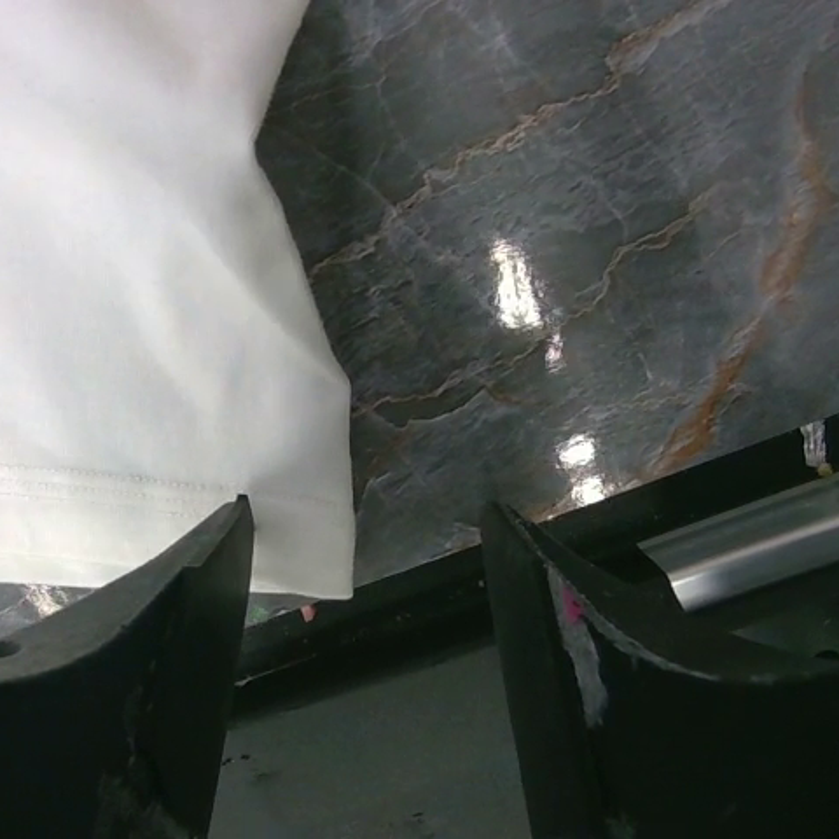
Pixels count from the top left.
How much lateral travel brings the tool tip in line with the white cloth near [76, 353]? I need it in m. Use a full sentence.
With respect to the gripper tips, the lateral displacement of the white cloth near [76, 353] is 0.065 meters left.
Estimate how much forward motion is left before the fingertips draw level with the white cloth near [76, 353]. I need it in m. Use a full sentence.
The approach-axis offset between the TCP and the white cloth near [76, 353] is 0.029 meters.
